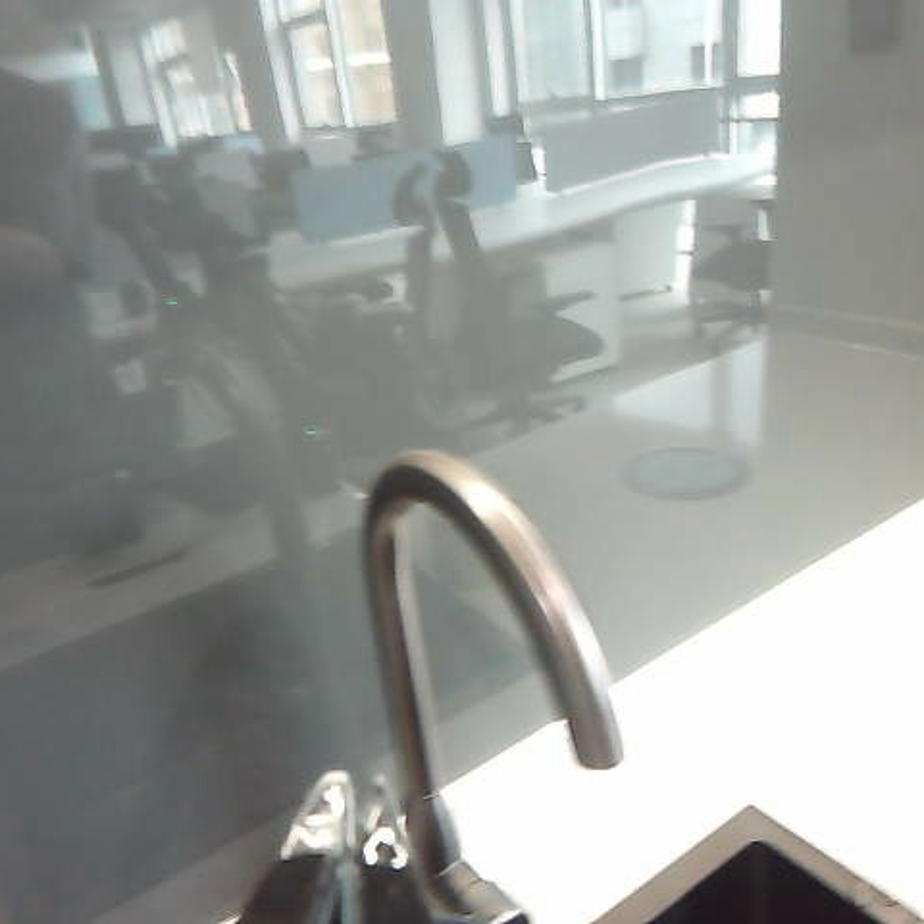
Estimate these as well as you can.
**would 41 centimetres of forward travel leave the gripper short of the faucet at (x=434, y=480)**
no

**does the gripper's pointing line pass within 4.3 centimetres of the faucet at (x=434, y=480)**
no

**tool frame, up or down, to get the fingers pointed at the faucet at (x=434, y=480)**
down

